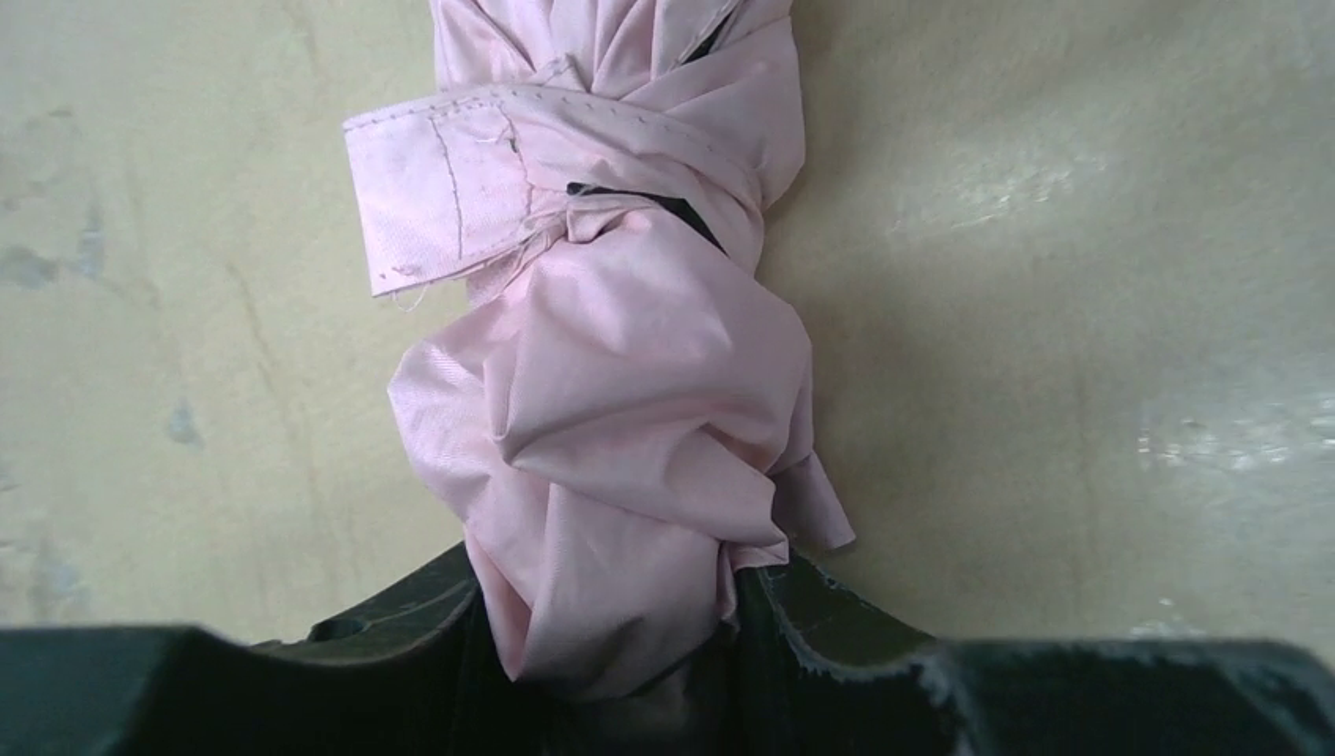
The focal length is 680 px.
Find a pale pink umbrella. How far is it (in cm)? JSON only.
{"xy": [567, 185], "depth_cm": 10.3}
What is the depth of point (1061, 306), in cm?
12.9
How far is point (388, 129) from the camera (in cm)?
11.1
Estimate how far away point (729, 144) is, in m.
0.11
